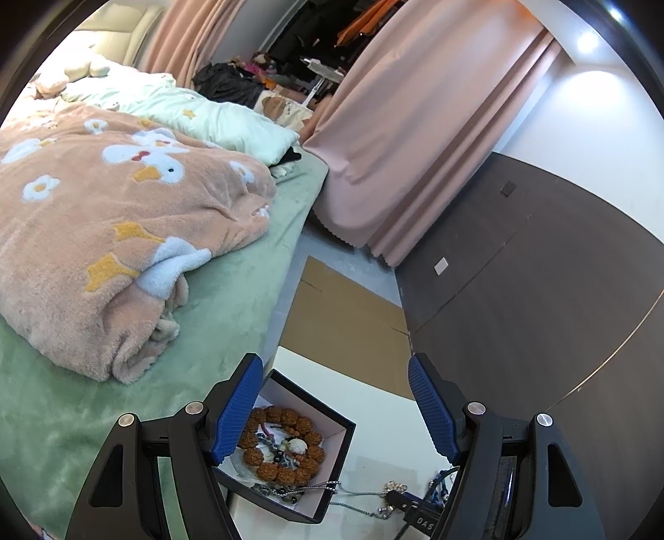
depth check: the spot at pixel (268,126) beyond the spot at pixel (156,320)?
Answer:
Yep
Is the spot at pixel (215,164) in excess of 20 centimetres from the lens?
Answer:
Yep
Now find how far the spot at pixel (156,320) is from the spot at pixel (138,332). Report lengths in centimetres.
Answer:
About 2.9 centimetres
Based on this photo, what's the distance between the spot at pixel (268,126) and the spot at pixel (384,162)? Report lengths in centimetres.
Answer:
About 85.5 centimetres
What's the z-distance of the spot at pixel (310,479) from the camera? Report lengths in centimetres.
Answer:
About 20.9 centimetres
Say the depth of the spot at pixel (314,278). Report lengths in centimetres.
Answer:
About 128.8 centimetres
